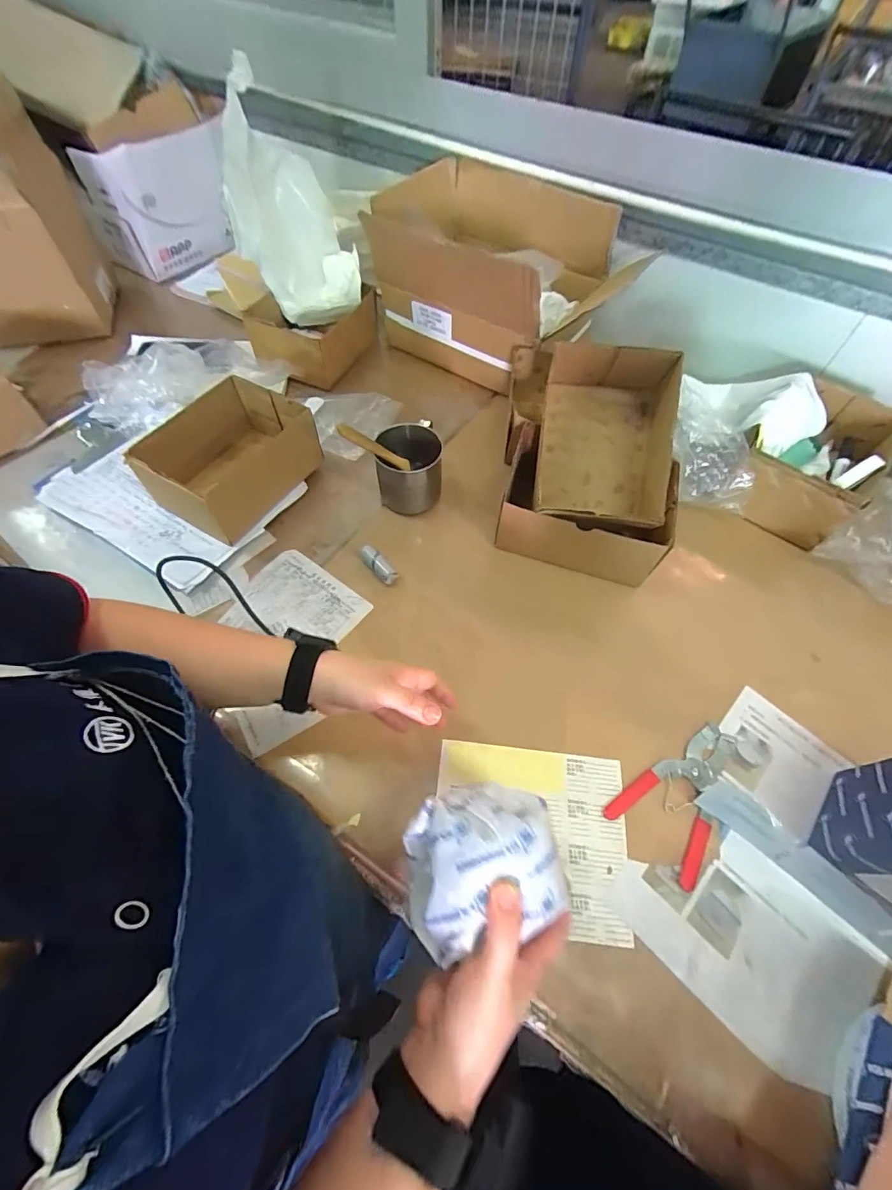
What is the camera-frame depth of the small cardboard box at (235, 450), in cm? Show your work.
Edges: (166, 510), (289, 398)
True span across the line of sight ≈ 22.5 cm
Span in the image = sqrt((289 - 166)^2 + (510 - 398)^2) = 166 px
Focal length ≈ 460 px
Depth = focal length * true span / span in the image = 460 * 22.5 / 166 = 62.3 cm
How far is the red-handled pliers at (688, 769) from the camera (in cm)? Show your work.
Edges: (709, 724), (624, 816)
True span across the line of sight ≈ 12.9 cm
Span in the image = sqrt((709 - 624)^2 + (816 - 724)^2) = 125 px
Depth = focal length * true span / span in the image = 460 * 12.9 / 125 = 47.5 cm
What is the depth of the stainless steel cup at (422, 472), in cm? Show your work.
Edges: (408, 423), (408, 516)
True span across the line of sight ≈ 12.8 cm
Span in the image = 516 - 423 = 93 px
Depth = focal length * true span / span in the image = 460 * 12.8 / 93 = 63.3 cm
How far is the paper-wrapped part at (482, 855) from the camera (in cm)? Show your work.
Edges: (449, 786), (449, 968)
True span across the line of sight ≈ 12.8 cm
Span in the image = 968 - 786 = 182 px
Depth = focal length * true span / span in the image = 460 * 12.8 / 182 = 32.4 cm
